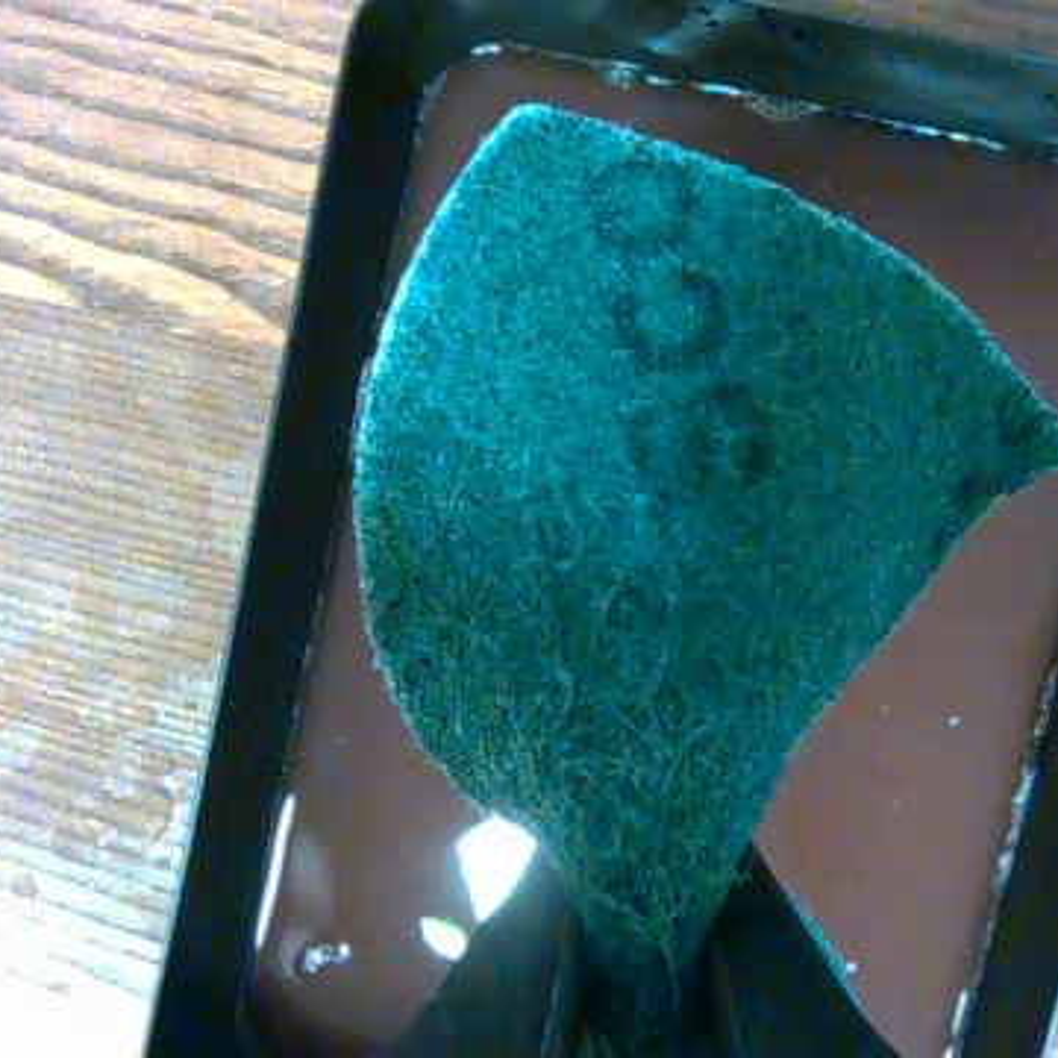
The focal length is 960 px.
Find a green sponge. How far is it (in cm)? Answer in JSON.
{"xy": [703, 421], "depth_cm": 7.5}
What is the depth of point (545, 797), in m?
0.07
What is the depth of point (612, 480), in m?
0.07
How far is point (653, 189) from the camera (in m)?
0.08
